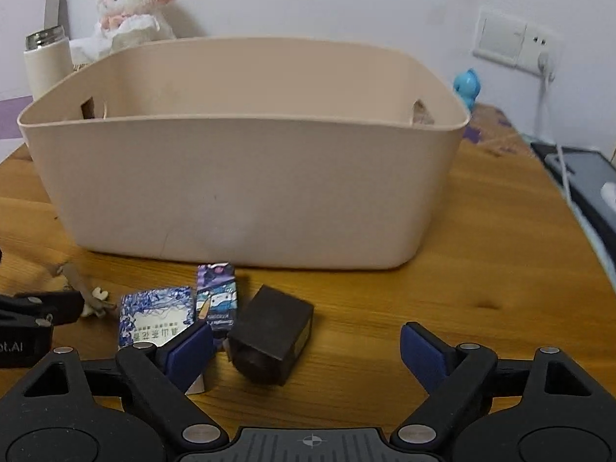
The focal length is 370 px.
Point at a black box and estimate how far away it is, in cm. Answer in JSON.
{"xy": [269, 335], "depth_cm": 17.8}
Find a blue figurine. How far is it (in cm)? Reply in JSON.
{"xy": [467, 86], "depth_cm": 48.8}
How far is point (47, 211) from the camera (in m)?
0.286
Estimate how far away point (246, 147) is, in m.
0.172
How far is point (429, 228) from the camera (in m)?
0.298
